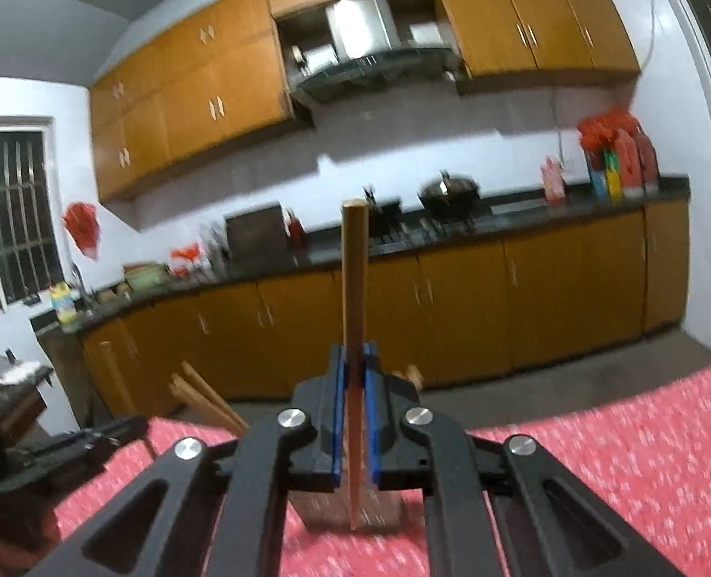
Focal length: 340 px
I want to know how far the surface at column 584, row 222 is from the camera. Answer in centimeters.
It's roughly 121.5 cm from the lens.
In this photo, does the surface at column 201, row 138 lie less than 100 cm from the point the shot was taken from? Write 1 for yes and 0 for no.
0
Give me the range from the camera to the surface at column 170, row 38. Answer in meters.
Approximately 1.428 m.
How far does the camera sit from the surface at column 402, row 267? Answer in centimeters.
Depth: 142.0 cm.
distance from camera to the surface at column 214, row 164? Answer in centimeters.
202.3 cm, roughly.
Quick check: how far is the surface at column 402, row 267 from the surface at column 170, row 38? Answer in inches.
That's roughly 79.5 in.
